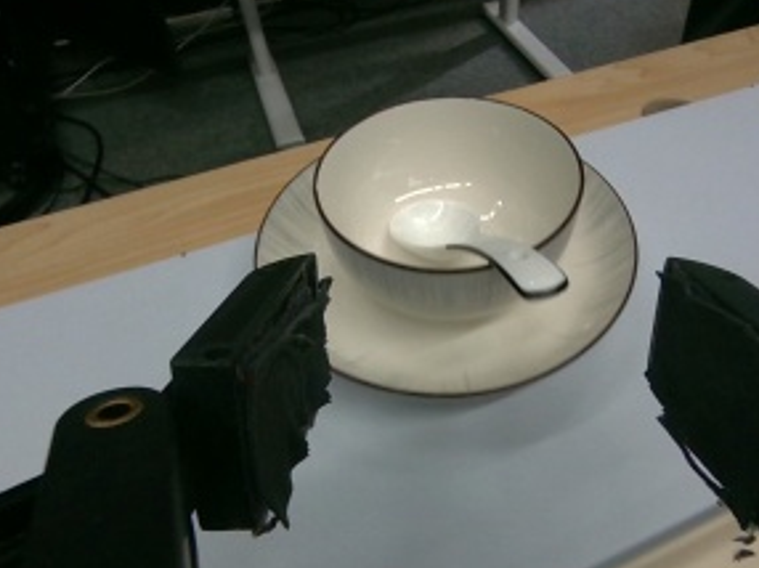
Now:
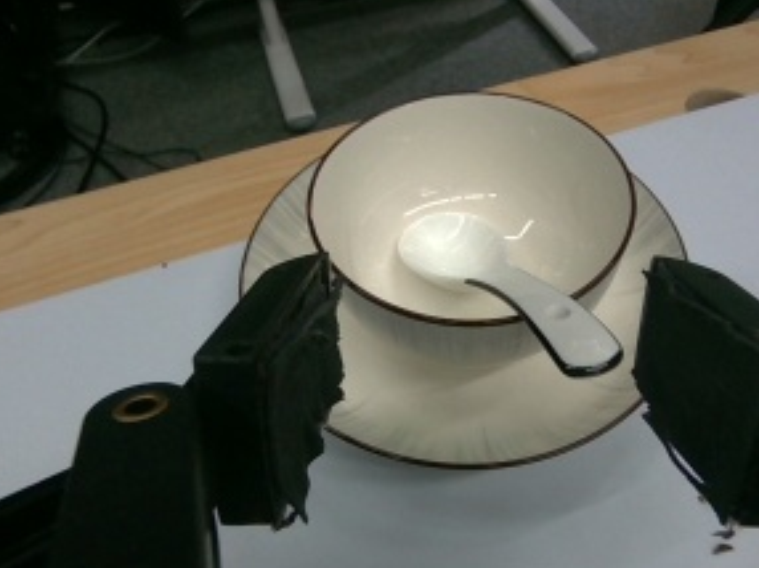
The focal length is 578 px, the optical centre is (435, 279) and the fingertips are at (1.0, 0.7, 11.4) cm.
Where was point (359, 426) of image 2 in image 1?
[363, 371]
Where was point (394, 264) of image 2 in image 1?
[386, 241]
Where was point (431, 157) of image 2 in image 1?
[415, 152]
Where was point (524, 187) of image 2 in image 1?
[494, 175]
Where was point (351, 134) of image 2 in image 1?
[345, 134]
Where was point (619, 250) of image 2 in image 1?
[568, 213]
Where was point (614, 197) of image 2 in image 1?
[567, 175]
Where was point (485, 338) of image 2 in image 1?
[463, 284]
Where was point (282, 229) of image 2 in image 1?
[289, 219]
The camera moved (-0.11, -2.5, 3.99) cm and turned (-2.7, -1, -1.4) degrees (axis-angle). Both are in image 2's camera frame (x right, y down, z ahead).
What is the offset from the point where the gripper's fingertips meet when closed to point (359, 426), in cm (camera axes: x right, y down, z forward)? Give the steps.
Match in image 1: (363, 371)
Lens distortion: small
Corrected for the turn = (363, 371) rotated by (2.7, 1, 1.4) degrees = (372, 341)
Disparity in y = 341 − 426 = -85 px
Pixels from centre = 341 − 279 = 62 px
Depth = (focal length × move down − pixels from centre × move ahead) / disparity = (578 × (-2.5) − 62 × 3.99) / (-85) = (-1445 − 247.38) / (-85) = -1692.38 / (-85) = 19.9 cm
Right of the camera = (x − centre x) × depth / focal length = (359 − 435) × 19.9 / 578 = -2.6 cm
Down from the camera = (y − centre y) × depth / focal length = (426 − 279) × 19.9 / 578 = 5.1 cm
From the fingertips = (right, down, depth) − fingertips = (-2.6, 5.1, 19.9) − (1.0, 0.7, 11.4) = (-3.6, 4.4, 8.5) cm
If I closed now, would that point be between the fingertips? no
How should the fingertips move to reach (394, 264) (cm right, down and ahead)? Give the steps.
Match in image 1: (386, 241)
Lens distortion: small
Corrected for the turn = (386, 241) rotated by (2.7, 1, 1.4) degrees = (397, 213)
Disparity in y = 213 − 264 = -51 px
Pixels from centre = 213 − 279 = -66 px
Depth = (focal length × move down − pixels from centre × move ahead) / disparity = (578 × (-2.5) − (-66) × 3.99) / (-51) = (-1445 − (-263.34)) / (-51) = -1181.66 / (-51) = 23.2 cm
Right of the camera = (x − centre x) × depth / focal length = (394 − 435) × 23.2 / 578 = -1.6 cm
Down from the camera = (y − centre y) × depth / focal length = (264 − 279) × 23.2 / 578 = -0.6 cm
From the fingertips = (right, down, depth) − fingertips = (-1.6, -0.6, 23.2) − (1.0, 0.7, 11.4) = (-2.6, -1.3, 11.8) cm
If I closed now, would that point be between the fingertips? no
